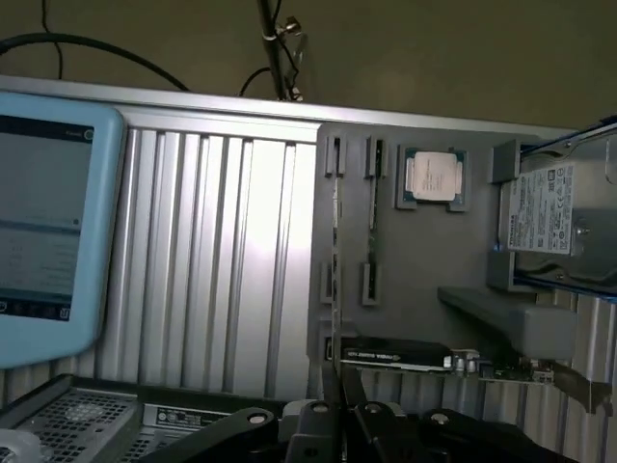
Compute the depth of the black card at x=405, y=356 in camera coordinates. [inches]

10.7 inches

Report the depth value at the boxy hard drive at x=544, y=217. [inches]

10.9 inches

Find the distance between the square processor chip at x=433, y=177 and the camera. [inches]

13.1 inches

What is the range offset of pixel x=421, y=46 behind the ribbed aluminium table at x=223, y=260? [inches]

33.8 inches

